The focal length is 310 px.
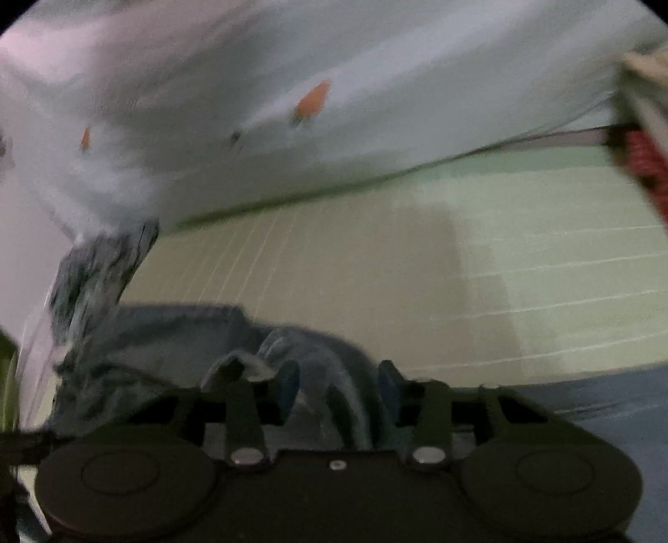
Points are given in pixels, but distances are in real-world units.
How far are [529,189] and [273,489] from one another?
0.422m

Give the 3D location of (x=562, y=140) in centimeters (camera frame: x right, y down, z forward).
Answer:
(37.3, -25.6, 37.9)

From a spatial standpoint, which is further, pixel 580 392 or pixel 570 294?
pixel 570 294

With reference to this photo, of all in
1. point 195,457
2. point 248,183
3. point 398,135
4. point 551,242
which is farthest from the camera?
point 248,183

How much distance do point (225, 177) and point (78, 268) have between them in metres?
0.423

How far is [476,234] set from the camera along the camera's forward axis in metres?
0.314

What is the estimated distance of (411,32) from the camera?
0.253 metres

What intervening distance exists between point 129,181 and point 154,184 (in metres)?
0.077

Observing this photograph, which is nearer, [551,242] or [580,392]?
[580,392]

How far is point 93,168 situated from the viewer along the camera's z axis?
0.485m

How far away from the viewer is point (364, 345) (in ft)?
0.871

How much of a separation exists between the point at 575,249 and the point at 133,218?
2.741 feet

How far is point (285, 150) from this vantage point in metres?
0.416

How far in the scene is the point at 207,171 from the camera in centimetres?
46.5

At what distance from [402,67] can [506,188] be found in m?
0.203

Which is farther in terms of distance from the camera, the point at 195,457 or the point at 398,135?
the point at 398,135

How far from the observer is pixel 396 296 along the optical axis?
291mm

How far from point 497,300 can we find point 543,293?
4.6 centimetres

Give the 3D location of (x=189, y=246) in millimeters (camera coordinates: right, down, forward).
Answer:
(-283, -83, 523)

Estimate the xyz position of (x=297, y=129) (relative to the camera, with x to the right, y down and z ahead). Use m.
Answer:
(-0.061, -0.222, 0.382)

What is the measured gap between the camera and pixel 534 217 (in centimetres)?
30.2

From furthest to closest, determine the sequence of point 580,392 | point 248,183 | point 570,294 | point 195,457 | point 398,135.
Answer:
point 248,183
point 398,135
point 570,294
point 580,392
point 195,457

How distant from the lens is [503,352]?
0.217 m
